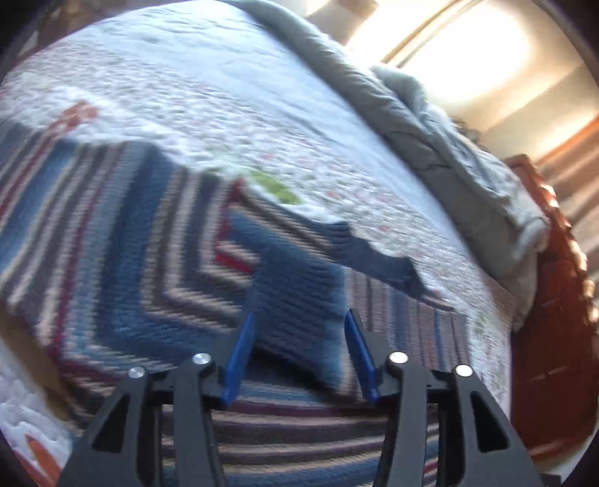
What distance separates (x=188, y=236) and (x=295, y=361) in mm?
113

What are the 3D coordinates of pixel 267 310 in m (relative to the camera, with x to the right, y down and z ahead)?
(-0.022, 0.038, 0.155)

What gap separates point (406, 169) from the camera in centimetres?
52.7

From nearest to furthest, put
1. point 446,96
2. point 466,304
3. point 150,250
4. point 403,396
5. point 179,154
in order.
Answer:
point 403,396 < point 150,250 < point 179,154 < point 466,304 < point 446,96

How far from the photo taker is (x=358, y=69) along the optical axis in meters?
0.515

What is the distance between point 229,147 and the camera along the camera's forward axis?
0.228m

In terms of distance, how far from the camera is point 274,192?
0.234 meters

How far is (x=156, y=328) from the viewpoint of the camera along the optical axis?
0.107 meters

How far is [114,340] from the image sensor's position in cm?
8.6

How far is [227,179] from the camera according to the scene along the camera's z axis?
0.188 meters

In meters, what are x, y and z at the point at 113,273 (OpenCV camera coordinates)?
(-0.106, 0.010, 0.099)

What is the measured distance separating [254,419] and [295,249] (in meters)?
0.139

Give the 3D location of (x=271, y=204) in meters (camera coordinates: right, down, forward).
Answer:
(-0.025, -0.047, 0.208)

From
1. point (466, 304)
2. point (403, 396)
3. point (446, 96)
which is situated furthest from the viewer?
point (446, 96)

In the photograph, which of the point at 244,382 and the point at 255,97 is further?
the point at 255,97

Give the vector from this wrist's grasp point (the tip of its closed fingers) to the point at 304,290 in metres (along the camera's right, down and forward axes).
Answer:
(0.004, -0.007, 0.051)

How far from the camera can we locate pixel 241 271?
0.523 ft

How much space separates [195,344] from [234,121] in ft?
0.870

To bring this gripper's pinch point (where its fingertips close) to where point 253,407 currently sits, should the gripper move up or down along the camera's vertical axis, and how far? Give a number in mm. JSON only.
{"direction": "down", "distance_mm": 60}

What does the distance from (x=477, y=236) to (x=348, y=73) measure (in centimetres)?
61.8

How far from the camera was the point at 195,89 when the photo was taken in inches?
9.52

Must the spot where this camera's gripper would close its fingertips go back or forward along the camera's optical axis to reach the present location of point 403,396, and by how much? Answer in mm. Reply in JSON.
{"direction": "back", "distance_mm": 80}

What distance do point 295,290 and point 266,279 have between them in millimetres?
25

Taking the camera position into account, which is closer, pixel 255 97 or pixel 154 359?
pixel 154 359

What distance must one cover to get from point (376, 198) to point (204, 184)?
274mm

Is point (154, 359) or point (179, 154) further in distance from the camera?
point (179, 154)

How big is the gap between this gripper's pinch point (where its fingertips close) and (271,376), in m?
0.049
